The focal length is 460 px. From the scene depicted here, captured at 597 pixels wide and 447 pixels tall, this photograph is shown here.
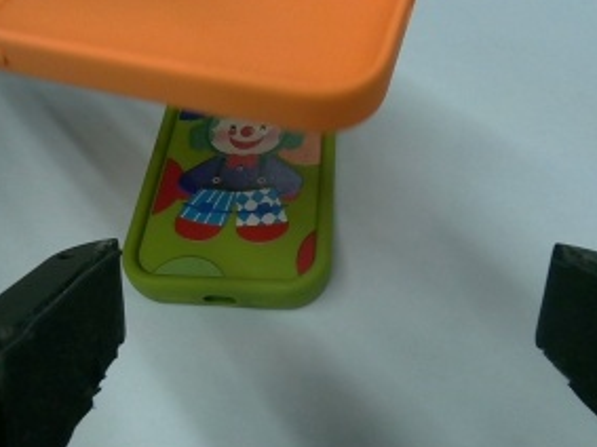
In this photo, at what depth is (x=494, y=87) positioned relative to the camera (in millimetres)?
209

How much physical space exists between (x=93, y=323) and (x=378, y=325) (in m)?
0.107

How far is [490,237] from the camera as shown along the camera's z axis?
170 mm

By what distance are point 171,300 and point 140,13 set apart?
0.307 feet

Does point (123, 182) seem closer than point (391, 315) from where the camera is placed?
No

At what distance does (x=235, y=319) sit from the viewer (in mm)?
161

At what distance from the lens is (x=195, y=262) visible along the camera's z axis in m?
0.161

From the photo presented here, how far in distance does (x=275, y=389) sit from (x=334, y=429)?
0.87 inches

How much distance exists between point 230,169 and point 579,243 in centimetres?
13.1

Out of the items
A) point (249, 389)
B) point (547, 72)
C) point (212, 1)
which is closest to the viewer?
point (212, 1)

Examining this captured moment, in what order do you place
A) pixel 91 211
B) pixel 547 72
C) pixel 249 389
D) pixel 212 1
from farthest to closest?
pixel 547 72
pixel 91 211
pixel 249 389
pixel 212 1

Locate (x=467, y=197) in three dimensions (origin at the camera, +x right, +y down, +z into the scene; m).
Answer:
(0.065, -0.010, 0.180)

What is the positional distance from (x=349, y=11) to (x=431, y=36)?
0.131 meters

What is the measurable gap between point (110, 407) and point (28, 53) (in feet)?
0.362

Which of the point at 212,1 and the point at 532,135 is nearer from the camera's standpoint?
the point at 212,1

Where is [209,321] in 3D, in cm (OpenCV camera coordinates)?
(-3.1, 3.5, 16.2)

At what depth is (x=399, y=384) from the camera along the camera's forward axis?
146mm

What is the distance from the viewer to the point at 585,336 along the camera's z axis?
0.260 feet

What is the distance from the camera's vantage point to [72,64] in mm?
97

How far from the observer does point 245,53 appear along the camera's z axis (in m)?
0.111

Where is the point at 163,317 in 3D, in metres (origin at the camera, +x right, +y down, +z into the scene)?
(-0.049, 0.034, 0.164)

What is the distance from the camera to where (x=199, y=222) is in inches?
6.67
